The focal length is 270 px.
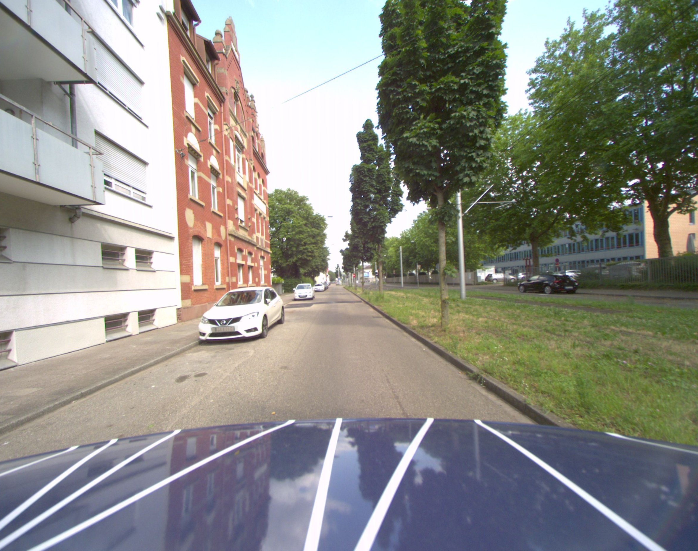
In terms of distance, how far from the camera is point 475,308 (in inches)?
485

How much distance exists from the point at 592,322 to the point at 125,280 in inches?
555

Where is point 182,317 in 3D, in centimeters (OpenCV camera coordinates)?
(-688, 172, 1080)

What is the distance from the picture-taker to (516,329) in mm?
7662

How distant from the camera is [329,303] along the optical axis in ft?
65.6

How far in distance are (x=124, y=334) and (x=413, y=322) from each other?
9301 mm

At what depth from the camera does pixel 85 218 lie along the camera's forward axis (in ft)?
22.2

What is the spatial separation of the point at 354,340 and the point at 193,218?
32.1 ft

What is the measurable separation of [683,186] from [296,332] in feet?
96.7

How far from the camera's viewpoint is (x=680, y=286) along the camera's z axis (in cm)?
1595

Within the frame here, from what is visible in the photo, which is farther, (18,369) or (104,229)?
(104,229)

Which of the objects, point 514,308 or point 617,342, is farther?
point 514,308

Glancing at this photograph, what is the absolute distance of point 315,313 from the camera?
1401 centimetres

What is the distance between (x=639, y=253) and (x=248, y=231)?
165 feet

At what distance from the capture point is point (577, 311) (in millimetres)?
10691

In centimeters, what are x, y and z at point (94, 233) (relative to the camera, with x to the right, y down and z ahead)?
(-692, -115, 709)

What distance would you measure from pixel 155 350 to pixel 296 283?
3656cm

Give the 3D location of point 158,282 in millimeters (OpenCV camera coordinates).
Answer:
(-6995, 267, 9594)

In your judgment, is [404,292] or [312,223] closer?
[404,292]

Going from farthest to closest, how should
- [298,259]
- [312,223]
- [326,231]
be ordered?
[312,223], [326,231], [298,259]

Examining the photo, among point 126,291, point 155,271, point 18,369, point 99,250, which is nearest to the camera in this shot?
point 18,369

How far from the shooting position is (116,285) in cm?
769

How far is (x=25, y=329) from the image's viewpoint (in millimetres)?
5317
